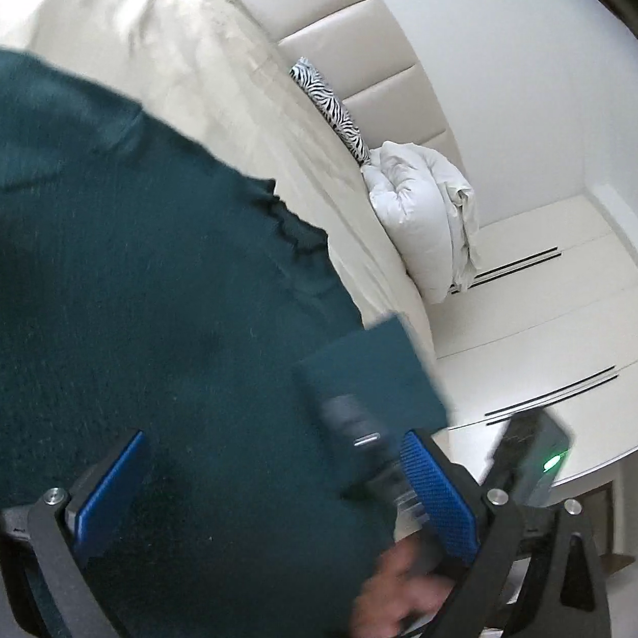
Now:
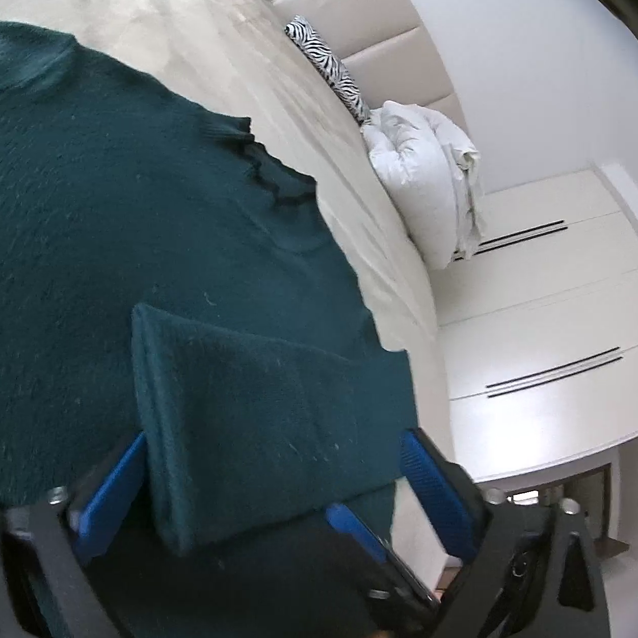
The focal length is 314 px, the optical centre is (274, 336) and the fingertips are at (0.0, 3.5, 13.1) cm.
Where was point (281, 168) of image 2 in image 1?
[299, 223]
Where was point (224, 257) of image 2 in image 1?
[260, 299]
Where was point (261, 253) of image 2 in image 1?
[287, 295]
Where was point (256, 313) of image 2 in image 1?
[285, 341]
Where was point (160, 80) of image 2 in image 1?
[207, 147]
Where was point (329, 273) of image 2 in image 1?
[339, 311]
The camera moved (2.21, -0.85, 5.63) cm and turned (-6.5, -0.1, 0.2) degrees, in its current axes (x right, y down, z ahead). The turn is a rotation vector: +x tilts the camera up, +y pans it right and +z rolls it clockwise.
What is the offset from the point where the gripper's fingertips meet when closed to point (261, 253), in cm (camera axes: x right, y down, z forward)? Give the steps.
Same point in image 1: (287, 295)
Lens distortion: small
Without the rotation = (287, 295) rotated by (6.5, 0.1, -0.2) degrees = (288, 258)
Shift in x = 288 - 261 = 27 px
Pixels from centre = 288 - 274 = 14 px
Depth = (focal length * move right - pixels from centre * move ahead) / shift = (314 * 2.21 - 14 * 5.63) / 27 = (693.94 - 78.82) / 27 = 615.12 / 27 = 22.8 cm
Right of the camera: about -1.0 cm
Down from the camera: about -6.2 cm
From the fingertips = (right, down, depth) - fingertips = (-1.0, -6.2, 22.8) - (0.0, 3.5, 13.1) = (-1.0, -9.7, 9.7) cm
If I closed now, would that point be between the fingertips? no
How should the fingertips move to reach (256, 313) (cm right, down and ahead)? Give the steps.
Same point in image 1: (285, 341)
Lens distortion: small
Without the rotation = (285, 341) rotated by (6.5, 0.1, -0.2) degrees = (286, 305)
Shift in x = 286 - 256 = 30 px
Pixels from centre = 286 - 274 = 12 px
Depth = (focal length * move right - pixels from centre * move ahead) / shift = (314 * 2.21 - 12 * 5.63) / 30 = (693.94 - 67.56) / 30 = 626.38 / 30 = 20.9 cm
Right of the camera = (x - centre x) * depth / focal length = (256 - 274) * 20.9 / 314 = -1.2 cm
Down from the camera = (y - centre y) * depth / focal length = (313 - 336) * 20.9 / 314 = -1.5 cm
From the fingertips = (right, down, depth) - fingertips = (-1.2, -1.5, 20.9) - (0.0, 3.5, 13.1) = (-1.2, -5.0, 7.8) cm
If I closed now, would that point be between the fingertips? no
